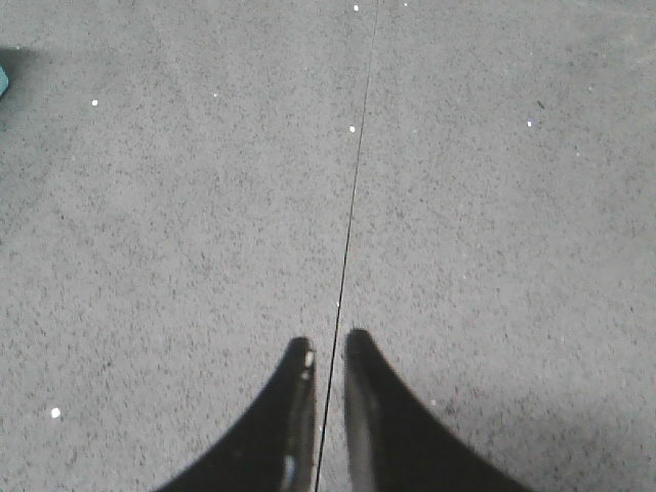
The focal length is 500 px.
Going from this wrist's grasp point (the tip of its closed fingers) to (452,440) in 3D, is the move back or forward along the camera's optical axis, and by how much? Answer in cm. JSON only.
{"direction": "back", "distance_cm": 4.6}

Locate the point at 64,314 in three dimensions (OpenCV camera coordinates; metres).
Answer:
(-0.207, 0.063, 0.404)

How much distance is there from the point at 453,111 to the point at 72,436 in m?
0.421

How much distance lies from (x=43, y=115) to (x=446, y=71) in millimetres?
416

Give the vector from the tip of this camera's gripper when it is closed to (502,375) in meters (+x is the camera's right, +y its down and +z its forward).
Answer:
(0.123, 0.068, 0.242)

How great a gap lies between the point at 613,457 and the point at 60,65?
626 millimetres

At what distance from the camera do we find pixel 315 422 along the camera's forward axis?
93 mm

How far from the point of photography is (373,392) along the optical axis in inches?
3.37

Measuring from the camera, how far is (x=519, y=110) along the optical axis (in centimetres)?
48.8

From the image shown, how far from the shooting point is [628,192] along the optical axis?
1.418 ft

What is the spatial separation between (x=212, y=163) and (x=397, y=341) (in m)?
0.239

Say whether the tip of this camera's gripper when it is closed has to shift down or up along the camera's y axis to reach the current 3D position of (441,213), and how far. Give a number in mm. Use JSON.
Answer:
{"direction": "up", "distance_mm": 49}

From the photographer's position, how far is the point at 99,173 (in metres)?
0.478

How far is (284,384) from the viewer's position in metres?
0.090

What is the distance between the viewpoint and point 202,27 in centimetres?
58.3

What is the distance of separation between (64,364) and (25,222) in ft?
0.483

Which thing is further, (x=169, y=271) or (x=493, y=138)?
(x=493, y=138)

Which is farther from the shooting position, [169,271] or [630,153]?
[630,153]

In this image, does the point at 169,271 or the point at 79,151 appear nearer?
the point at 169,271

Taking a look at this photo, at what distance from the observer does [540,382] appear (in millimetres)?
355

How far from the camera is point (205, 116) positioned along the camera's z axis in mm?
509

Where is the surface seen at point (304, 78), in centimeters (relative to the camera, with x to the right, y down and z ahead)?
(-2.1, -16.3, 52.9)

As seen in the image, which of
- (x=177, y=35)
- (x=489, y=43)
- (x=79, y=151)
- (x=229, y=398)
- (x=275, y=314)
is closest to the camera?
(x=229, y=398)

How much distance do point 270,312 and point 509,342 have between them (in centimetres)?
18.0

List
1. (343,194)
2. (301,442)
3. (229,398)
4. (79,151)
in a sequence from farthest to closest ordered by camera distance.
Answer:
(79,151) → (343,194) → (229,398) → (301,442)

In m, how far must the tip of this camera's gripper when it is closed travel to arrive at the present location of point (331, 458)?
0.250

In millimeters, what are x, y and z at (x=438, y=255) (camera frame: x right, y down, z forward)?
(92, 18, 411)
